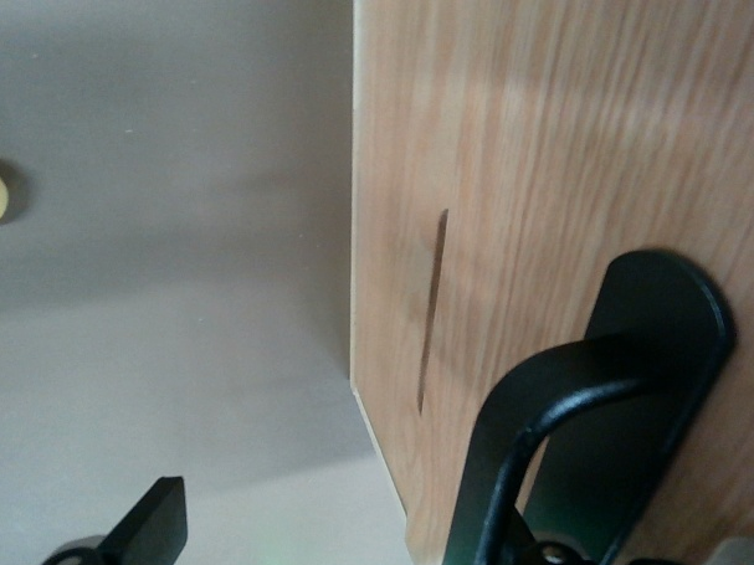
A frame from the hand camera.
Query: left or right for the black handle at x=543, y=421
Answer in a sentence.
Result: The side of the gripper that the black handle at x=543, y=421 is on is the right.
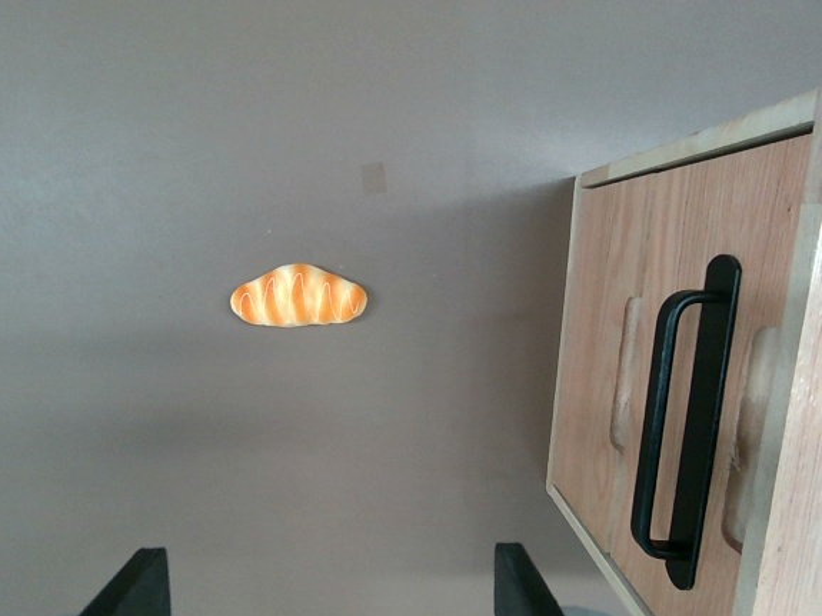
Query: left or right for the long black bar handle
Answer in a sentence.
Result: The side of the gripper that the long black bar handle is on is the right.
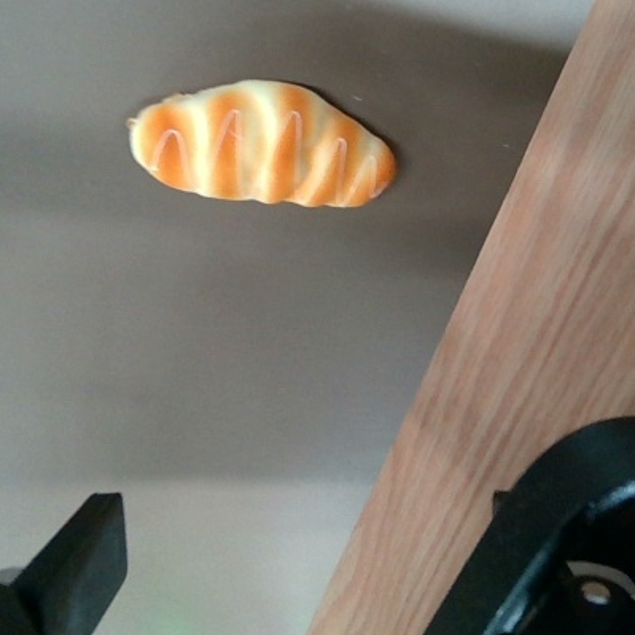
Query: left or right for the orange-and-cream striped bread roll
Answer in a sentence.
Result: The side of the gripper that the orange-and-cream striped bread roll is on is the left.
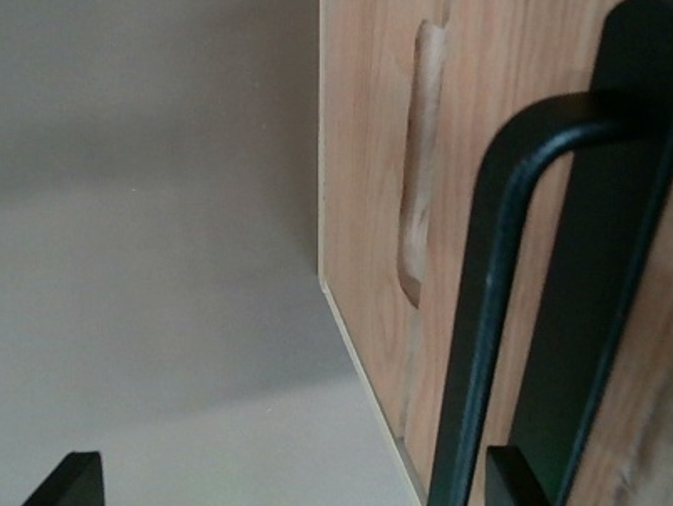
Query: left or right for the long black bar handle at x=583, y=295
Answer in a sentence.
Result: The side of the gripper that the long black bar handle at x=583, y=295 is on is the right.
